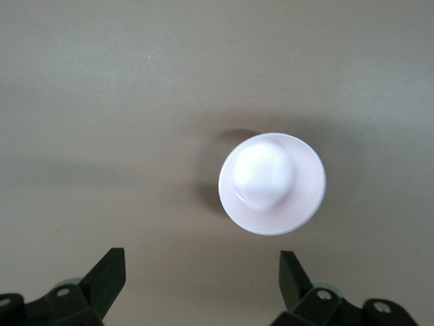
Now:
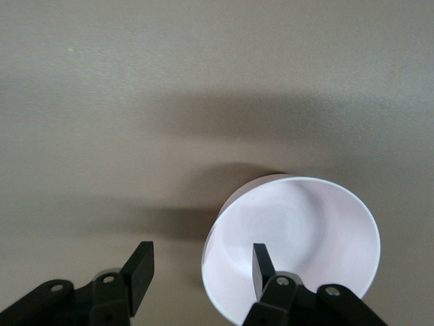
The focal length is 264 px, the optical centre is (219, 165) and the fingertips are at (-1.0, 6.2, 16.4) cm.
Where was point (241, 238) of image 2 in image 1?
[243, 180]
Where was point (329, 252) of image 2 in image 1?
[299, 189]
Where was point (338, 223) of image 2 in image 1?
[304, 170]
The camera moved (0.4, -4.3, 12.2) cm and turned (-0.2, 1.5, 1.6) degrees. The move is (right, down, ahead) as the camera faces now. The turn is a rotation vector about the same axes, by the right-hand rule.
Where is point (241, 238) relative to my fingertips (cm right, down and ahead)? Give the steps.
Match in image 1: (243, 180)
Lens distortion: small
Without the rotation = (243, 180) rotated by (0.2, -1.5, -1.6) degrees = (236, 178)
Shift in y = 178 − 238 = -60 px
Pixels from centre = 178 − 165 = 13 px
Depth = (focal length × move down − pixels from centre × move ahead) / shift = (264 × (-4.3) − 13 × 12.2) / (-60) = (-1135.2 − 158.6) / (-60) = -1293.8 / (-60) = 21.6 cm
Right of the camera = (x − centre x) × depth / focal length = (241 − 219) × 21.6 / 264 = 1.8 cm
Down from the camera = (y − centre y) × depth / focal length = (238 − 165) × 21.6 / 264 = 6.0 cm
From the fingertips = (right, down, depth) − fingertips = (1.8, 6.0, 21.6) − (-1.0, 6.2, 16.4) = (2.8, -0.2, 5.2) cm
Would closing now pinch that exact spot? no
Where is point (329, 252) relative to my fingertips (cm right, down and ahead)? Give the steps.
Match in image 1: (299, 189)
Lens distortion: small
Without the rotation = (299, 189) rotated by (0.2, -1.5, -1.6) degrees = (292, 186)
Shift in y = 186 − 252 = -66 px
Pixels from centre = 186 − 165 = 21 px
Depth = (focal length × move down − pixels from centre × move ahead) / shift = (264 × (-4.3) − 21 × 12.2) / (-66) = (-1135.2 − 256.2) / (-66) = -1391.4 / (-66) = 21.1 cm
Right of the camera ≈ 9.0 cm
Down from the camera ≈ 7.0 cm
From the fingertips = (right, down, depth) − fingertips = (9.0, 7.0, 21.1) − (-1.0, 6.2, 16.4) = (10.0, 0.8, 4.7) cm
Would closing now pinch that exact spot? no
